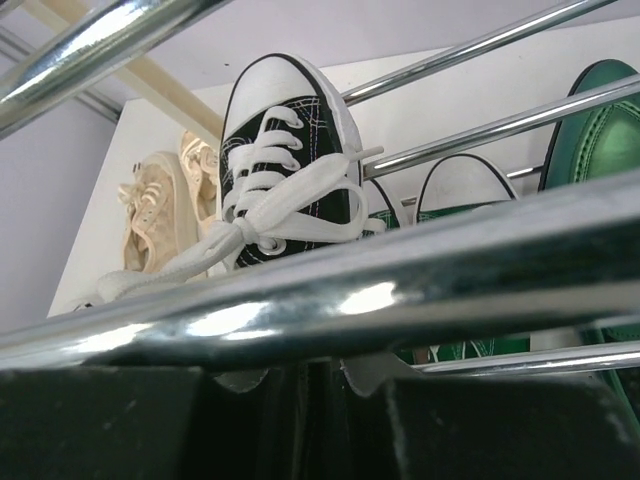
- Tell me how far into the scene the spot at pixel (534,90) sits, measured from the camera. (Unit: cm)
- Maybe 39.0 centimetres.
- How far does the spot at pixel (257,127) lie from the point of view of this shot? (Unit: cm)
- 20.4 centimetres or so.
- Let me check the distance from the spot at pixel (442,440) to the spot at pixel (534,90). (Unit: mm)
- It's about 447 millimetres.
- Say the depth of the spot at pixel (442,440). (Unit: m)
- It's 0.031 metres away.
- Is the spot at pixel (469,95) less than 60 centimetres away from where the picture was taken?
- yes
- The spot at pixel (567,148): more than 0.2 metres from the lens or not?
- yes
